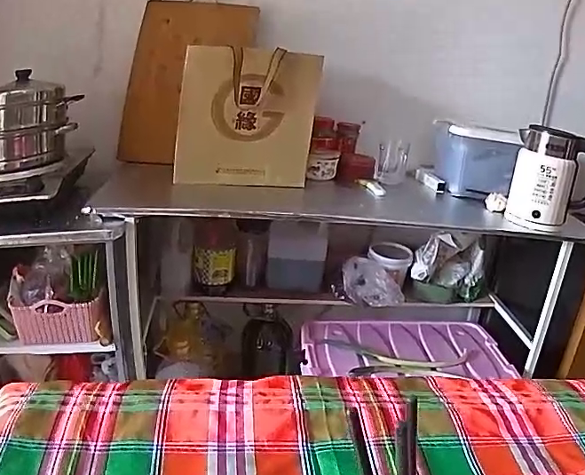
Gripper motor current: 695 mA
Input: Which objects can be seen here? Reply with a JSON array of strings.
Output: ["steamer pot", "wooden board", "paper bag", "red-lidded jars", "clear glass", "plastic container", "kettle", "pink basket", "bottles", "plastic bags", "purple lidded bin", "metal shelf unit", "plaid cloth"]
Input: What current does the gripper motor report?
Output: 695 mA
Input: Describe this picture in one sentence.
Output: A kitchen area with a metal shelf unit holding a paper bag, a kettle, containers and bottles, a steamer pot on the left, and a colourful plaid cloth in the foreground.
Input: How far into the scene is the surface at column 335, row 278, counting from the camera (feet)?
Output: 5.1 feet
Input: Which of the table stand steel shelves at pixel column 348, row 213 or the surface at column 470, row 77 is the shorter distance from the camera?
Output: the table stand steel shelves at pixel column 348, row 213
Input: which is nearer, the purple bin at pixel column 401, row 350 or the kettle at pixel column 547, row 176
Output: the kettle
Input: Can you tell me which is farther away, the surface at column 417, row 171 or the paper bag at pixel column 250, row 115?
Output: the surface at column 417, row 171
